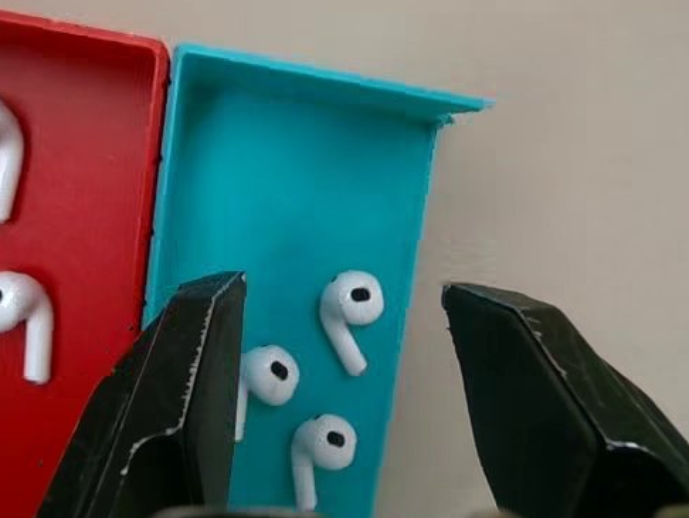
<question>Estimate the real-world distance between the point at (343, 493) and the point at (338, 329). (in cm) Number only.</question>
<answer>4.9</answer>
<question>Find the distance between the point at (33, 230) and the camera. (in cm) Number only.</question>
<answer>13.7</answer>
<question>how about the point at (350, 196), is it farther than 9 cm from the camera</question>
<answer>yes</answer>
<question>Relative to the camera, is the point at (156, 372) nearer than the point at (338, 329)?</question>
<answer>yes</answer>
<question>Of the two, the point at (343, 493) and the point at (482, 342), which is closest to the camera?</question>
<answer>point at (482, 342)</answer>
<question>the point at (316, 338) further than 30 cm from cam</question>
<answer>no</answer>
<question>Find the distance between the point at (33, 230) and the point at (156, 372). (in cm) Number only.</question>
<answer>9.4</answer>
